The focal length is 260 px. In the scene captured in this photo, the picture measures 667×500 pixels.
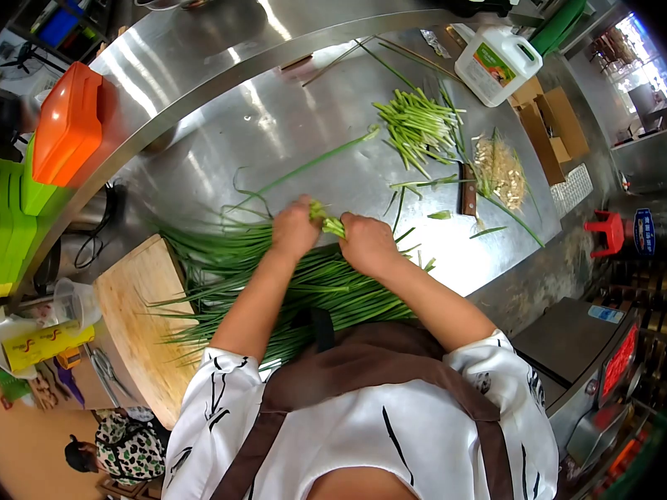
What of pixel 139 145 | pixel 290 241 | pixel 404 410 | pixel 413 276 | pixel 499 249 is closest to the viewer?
pixel 404 410

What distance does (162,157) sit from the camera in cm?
51.7

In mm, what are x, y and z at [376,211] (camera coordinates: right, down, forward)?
(87, -78, 511)

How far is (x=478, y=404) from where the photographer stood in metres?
0.185

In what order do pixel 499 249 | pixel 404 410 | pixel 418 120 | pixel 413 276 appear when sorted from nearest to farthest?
1. pixel 404 410
2. pixel 413 276
3. pixel 418 120
4. pixel 499 249

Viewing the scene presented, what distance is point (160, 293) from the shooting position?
48.8 centimetres

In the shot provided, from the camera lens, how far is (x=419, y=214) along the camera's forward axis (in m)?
0.512

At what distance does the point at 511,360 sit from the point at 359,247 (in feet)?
0.859

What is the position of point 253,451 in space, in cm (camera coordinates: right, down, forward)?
(-6.4, 17.0, 16.0)

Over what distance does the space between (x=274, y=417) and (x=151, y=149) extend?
68.3cm

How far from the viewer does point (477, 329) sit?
325mm

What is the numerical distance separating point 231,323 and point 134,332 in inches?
16.31

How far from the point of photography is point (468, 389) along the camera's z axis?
206 mm

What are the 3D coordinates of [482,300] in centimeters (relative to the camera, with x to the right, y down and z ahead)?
(91.3, 30.5, 136.3)

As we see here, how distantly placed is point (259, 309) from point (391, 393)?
21.8cm

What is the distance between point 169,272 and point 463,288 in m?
0.654

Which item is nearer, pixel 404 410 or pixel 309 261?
pixel 404 410

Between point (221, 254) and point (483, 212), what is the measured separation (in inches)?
23.19

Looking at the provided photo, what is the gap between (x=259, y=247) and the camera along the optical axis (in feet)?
1.660

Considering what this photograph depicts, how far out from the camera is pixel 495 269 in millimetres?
521

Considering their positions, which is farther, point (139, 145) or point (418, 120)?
point (418, 120)

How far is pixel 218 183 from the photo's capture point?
512mm

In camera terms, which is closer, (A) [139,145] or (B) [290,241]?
(A) [139,145]
